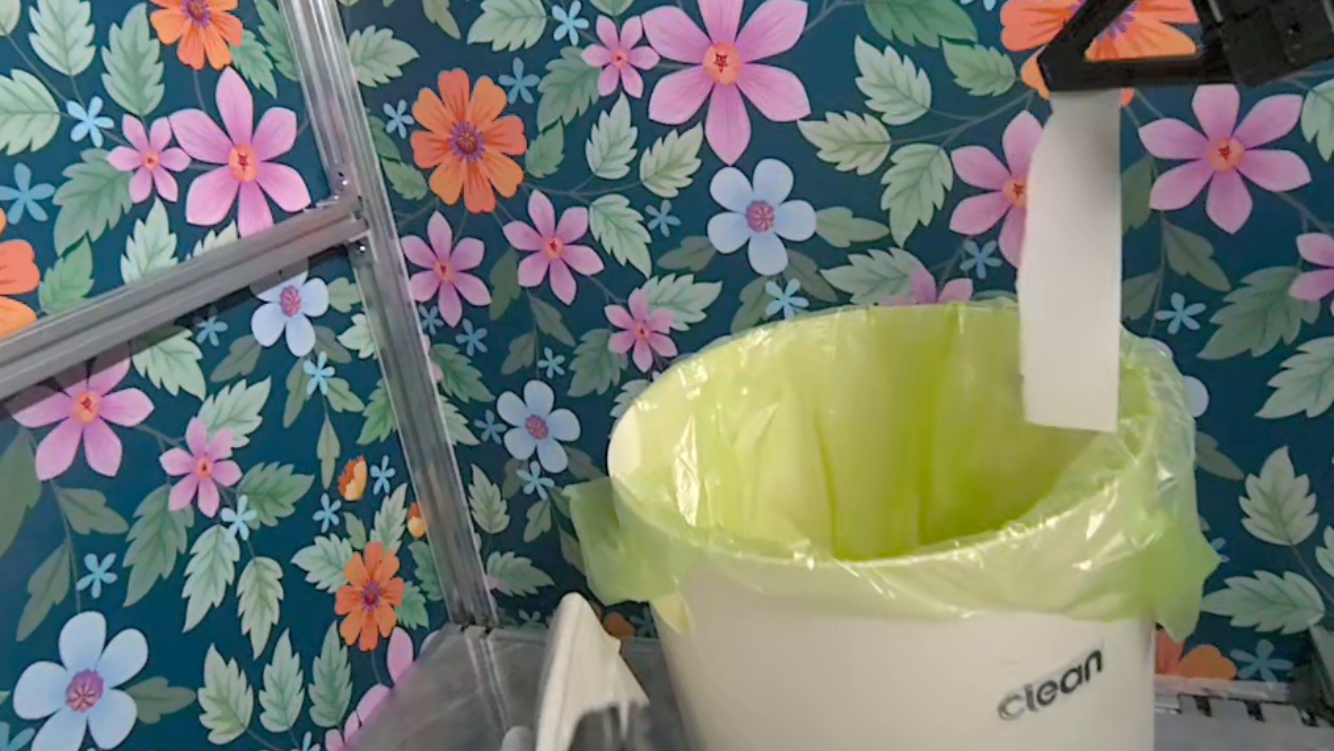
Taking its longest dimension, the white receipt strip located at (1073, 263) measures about 13 centimeters.
